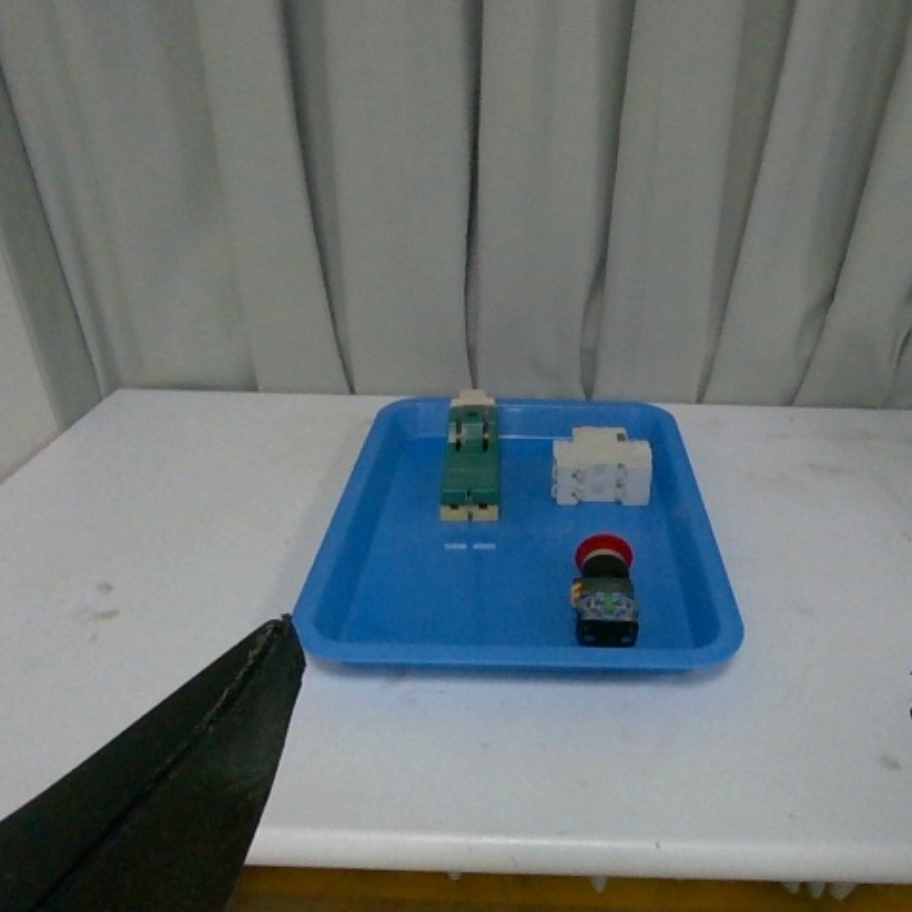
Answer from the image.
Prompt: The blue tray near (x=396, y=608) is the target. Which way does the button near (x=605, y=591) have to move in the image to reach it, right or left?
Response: left

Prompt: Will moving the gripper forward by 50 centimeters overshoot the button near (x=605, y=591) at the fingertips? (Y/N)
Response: Y

